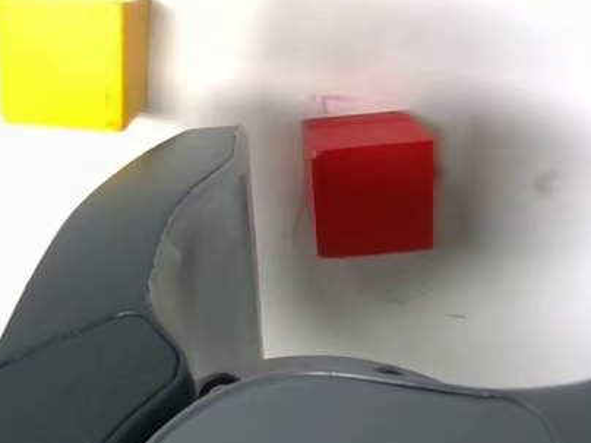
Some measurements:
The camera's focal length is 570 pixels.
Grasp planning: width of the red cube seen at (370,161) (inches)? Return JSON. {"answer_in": 1.7}
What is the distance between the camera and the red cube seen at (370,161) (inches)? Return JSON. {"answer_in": 7.5}
